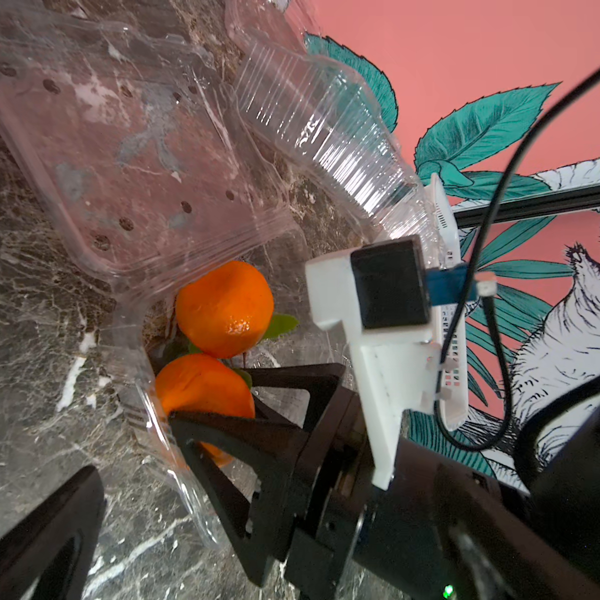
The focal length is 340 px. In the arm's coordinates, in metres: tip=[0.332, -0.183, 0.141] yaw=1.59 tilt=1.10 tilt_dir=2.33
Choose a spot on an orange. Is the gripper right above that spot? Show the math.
Orange: at (224, 305)
Spot straight below the gripper: (56, 428)
Gap right in the image ≈ 0.053 m
Gap up in the image ≈ 0.058 m
Image right, in the arm's axes = (cos(yaw), sin(yaw)) = (cos(1.59), sin(1.59)) = (-0.019, 1.000)
Image up, in the arm's axes = (-sin(yaw), cos(yaw)) = (-1.000, -0.019)
Move = gap right * image right + gap up * image up = 0.053 * (-0.019, 1.000) + 0.058 * (-1.000, -0.019) = (-0.059, 0.052) m
Goal = tip + move = (0.332, -0.183) + (-0.059, 0.052) = (0.273, -0.131) m
Length of the move = sqrt((-0.059)^2 + 0.052^2) = 0.079 m
Lined up (within 0.02 m)? 0.079 >= 0.02, so no
